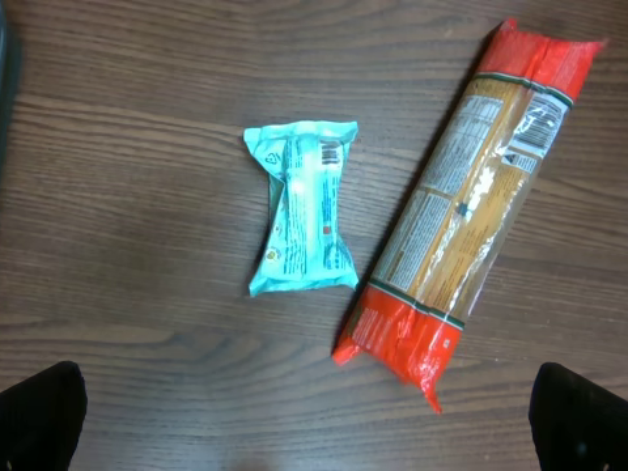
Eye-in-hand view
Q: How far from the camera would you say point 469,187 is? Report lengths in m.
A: Point 469,187 appears at a camera distance of 0.309 metres.
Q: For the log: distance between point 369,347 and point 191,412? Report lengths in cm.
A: Between point 369,347 and point 191,412, the distance is 14.8 centimetres.
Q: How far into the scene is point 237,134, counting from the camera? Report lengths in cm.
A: Seen from the camera, point 237,134 lies at a depth of 32.8 centimetres.
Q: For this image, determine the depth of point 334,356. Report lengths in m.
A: Seen from the camera, point 334,356 lies at a depth of 0.334 metres.
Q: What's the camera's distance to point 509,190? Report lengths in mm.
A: The estimated depth of point 509,190 from the camera is 306 millimetres.
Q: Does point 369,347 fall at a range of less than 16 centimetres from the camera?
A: no
